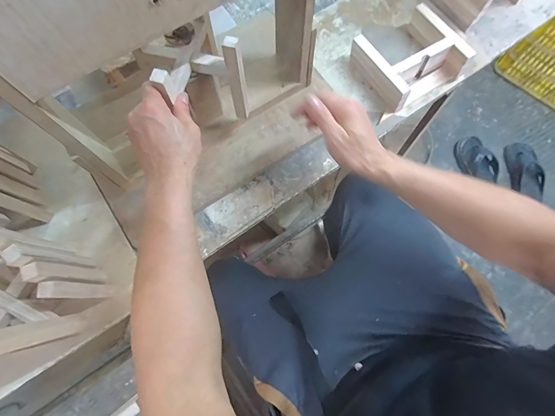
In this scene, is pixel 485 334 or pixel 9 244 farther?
pixel 485 334

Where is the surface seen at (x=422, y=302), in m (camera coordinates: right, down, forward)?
(0.238, 0.155, 0.523)

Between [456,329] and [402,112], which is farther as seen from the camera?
[402,112]

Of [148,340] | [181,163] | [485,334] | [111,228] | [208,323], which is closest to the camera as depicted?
[148,340]

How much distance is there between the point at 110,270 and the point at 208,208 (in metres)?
0.187

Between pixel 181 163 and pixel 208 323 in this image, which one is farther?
pixel 181 163

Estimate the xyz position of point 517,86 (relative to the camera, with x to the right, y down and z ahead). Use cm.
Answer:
(105.2, -53.1, 139.5)

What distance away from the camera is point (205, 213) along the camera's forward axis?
1.852ft

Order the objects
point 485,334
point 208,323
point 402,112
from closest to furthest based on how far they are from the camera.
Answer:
1. point 208,323
2. point 485,334
3. point 402,112

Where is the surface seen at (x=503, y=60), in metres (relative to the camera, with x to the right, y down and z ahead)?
(0.979, -0.637, 1.376)

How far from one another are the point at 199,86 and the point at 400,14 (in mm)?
486

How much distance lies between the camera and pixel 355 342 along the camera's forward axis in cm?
52.3

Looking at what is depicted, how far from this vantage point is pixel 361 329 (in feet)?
1.750

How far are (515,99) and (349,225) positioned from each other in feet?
4.097

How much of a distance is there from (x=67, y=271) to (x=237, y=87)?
33.8 cm

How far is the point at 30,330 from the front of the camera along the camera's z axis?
349mm

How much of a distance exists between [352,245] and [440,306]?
17.2 centimetres

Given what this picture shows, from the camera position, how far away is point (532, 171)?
49.60 inches

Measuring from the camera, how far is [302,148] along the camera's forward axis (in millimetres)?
606

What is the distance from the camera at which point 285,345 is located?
21.53 inches

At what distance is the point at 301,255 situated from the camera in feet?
3.868

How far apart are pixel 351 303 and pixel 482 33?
2.058 ft

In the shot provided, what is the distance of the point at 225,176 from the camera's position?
0.569 metres
